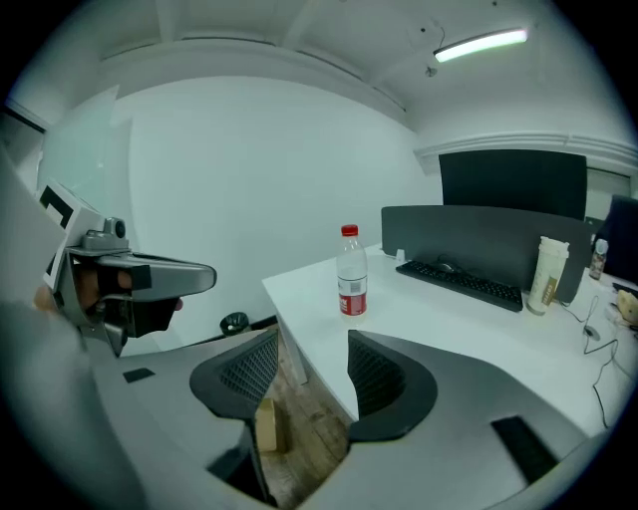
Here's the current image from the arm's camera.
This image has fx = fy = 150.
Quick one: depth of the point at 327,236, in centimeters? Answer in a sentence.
The camera's distance to the point at 327,236 comes out to 158.8 cm.
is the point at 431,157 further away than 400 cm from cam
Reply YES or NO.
NO
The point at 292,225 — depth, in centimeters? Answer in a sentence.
The point at 292,225 sits 137.3 cm from the camera.
